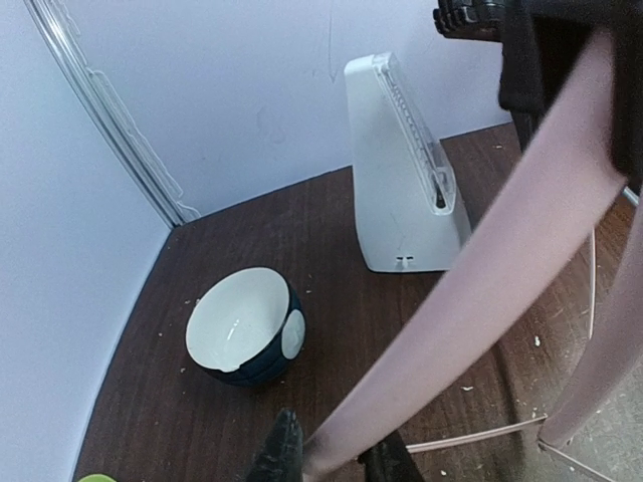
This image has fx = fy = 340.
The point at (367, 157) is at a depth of 0.267 m.
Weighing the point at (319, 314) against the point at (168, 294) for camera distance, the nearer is the point at (319, 314).
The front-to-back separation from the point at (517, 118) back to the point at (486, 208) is 0.176 m.
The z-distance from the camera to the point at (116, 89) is 0.496 m.
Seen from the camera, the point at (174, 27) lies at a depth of 0.432 m.
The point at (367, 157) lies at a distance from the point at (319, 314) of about 0.162 m.
